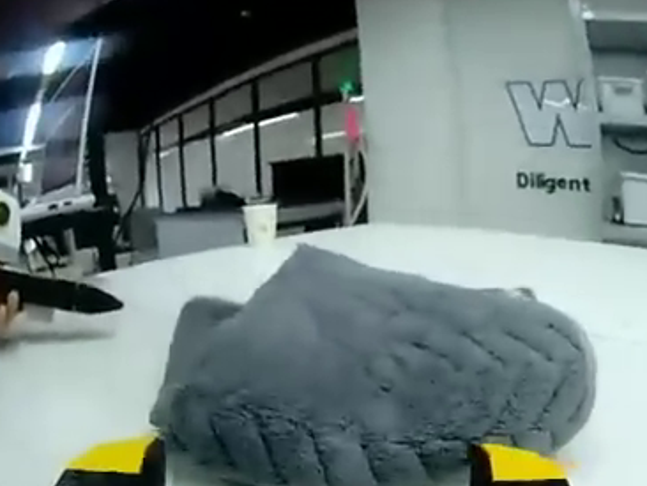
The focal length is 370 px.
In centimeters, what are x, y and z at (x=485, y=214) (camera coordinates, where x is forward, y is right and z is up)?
(242.2, 112.0, 21.1)

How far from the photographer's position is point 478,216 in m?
2.452

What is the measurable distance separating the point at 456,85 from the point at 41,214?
102.78 inches

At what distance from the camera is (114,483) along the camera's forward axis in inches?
2.77

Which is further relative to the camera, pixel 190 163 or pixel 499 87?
pixel 190 163

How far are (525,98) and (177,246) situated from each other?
258.0cm

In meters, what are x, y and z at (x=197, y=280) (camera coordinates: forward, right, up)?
(0.491, -0.173, -0.049)

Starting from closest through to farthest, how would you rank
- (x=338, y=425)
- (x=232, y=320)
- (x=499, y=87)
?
(x=338, y=425) → (x=232, y=320) → (x=499, y=87)

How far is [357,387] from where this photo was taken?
133 millimetres

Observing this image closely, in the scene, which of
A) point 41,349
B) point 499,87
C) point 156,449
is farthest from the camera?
point 499,87

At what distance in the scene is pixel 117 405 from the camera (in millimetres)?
180

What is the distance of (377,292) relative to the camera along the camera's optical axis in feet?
0.646

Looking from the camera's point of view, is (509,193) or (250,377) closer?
(250,377)

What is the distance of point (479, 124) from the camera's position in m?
2.345

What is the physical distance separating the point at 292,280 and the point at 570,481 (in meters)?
0.183

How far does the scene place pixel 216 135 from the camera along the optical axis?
4649 millimetres

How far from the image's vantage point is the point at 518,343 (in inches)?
5.28

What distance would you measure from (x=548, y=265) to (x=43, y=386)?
2.115 ft

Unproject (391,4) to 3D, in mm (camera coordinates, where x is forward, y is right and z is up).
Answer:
(2416, 538, 1840)

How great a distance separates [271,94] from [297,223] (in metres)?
2.164

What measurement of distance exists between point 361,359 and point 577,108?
2.582m

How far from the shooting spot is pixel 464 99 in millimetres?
2368

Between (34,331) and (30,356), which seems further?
(34,331)
